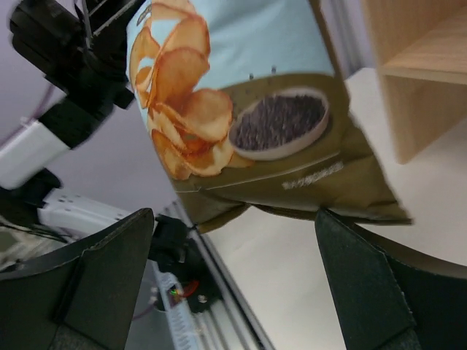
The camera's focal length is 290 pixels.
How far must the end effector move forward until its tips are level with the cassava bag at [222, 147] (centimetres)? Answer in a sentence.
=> The fingertips would draw level with the cassava bag after a forward move of 1.2cm.
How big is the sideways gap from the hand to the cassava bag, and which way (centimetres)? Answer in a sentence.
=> I need to move sideways to line up with the cassava bag, and the move is 0.4cm left.
